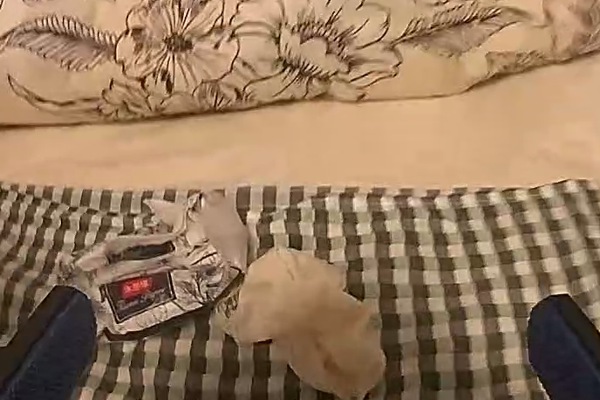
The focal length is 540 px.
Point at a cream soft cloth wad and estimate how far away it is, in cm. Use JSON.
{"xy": [292, 304], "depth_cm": 26.6}
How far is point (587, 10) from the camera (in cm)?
44.7
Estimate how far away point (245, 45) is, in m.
0.43
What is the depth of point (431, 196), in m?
0.37
